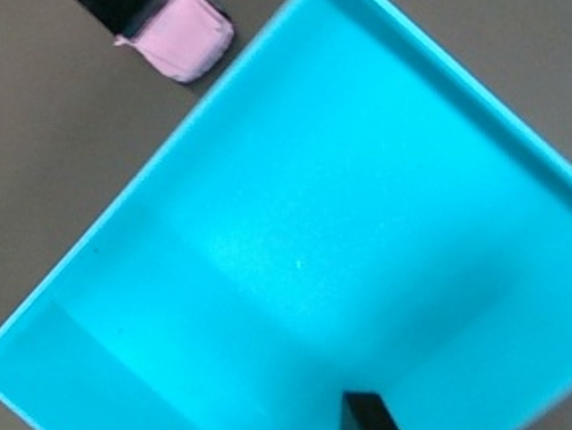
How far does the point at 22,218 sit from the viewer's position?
0.492m

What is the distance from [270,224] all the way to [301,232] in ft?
0.065

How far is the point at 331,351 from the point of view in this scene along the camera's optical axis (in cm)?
51.1

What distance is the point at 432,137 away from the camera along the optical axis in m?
0.458

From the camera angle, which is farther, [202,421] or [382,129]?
[202,421]

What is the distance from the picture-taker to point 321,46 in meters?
0.442

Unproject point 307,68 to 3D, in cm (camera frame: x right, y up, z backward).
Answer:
(1.2, 8.6, -44.7)

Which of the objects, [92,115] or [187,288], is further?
[187,288]

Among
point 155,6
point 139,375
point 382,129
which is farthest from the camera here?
point 139,375

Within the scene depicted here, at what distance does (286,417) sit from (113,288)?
0.142m

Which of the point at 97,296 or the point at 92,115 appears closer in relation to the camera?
the point at 92,115

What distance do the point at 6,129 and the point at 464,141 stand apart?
280 millimetres

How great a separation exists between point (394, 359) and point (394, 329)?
20 millimetres

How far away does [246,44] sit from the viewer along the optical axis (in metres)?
0.446

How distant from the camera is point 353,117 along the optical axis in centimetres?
45.6

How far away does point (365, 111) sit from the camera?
455mm

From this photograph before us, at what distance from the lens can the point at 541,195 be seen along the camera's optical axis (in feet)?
1.530

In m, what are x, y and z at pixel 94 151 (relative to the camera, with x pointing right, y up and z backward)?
(-0.121, 0.040, -0.474)

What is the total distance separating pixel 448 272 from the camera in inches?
19.12

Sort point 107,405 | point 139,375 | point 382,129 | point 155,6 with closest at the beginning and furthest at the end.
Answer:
point 155,6
point 382,129
point 107,405
point 139,375

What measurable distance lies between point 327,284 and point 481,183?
0.111 metres

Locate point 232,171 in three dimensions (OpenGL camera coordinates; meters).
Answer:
(-0.033, 0.027, -0.472)

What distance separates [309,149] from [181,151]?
0.078 metres
